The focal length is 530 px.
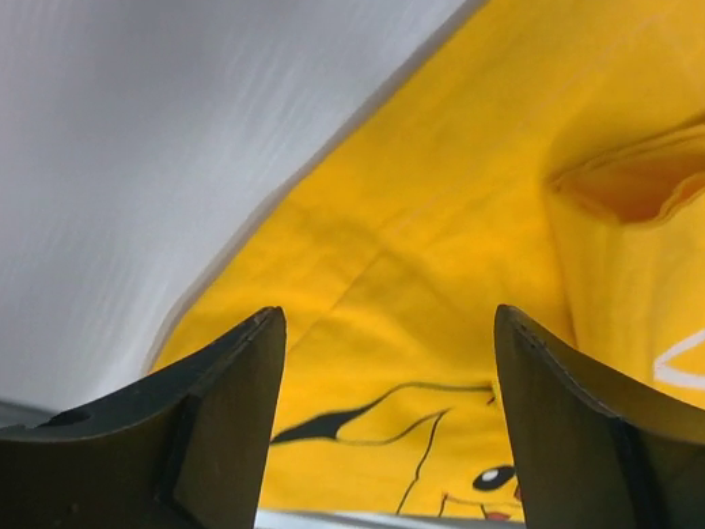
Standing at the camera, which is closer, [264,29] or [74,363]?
[264,29]

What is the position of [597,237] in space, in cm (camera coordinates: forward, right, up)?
(19.7, 9.4, 1.0)

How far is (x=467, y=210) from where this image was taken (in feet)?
0.683

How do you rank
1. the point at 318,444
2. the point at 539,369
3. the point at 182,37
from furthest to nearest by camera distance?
the point at 318,444, the point at 182,37, the point at 539,369

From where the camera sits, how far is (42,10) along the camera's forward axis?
0.503 feet

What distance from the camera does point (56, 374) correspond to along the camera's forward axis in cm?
24.0

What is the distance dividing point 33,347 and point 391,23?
0.194 meters

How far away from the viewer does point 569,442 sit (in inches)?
3.33

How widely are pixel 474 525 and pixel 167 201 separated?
0.327m

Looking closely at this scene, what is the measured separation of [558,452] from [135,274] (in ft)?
0.570

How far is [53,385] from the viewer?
244mm

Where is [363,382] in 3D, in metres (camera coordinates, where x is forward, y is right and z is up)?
(0.266, 0.006, -0.059)

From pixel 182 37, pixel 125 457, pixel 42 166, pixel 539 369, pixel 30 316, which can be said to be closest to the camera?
pixel 125 457

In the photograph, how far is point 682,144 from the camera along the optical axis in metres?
0.199

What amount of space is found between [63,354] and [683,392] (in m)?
0.330

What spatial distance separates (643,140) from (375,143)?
105mm

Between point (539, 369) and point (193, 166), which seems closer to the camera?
point (539, 369)

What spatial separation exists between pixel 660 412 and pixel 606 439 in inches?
0.44

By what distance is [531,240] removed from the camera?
22.1cm

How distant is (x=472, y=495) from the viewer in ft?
1.151

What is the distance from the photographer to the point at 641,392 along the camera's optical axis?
8.4 cm

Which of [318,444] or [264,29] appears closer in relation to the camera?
[264,29]

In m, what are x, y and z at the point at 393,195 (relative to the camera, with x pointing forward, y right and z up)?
(0.201, 0.016, 0.026)
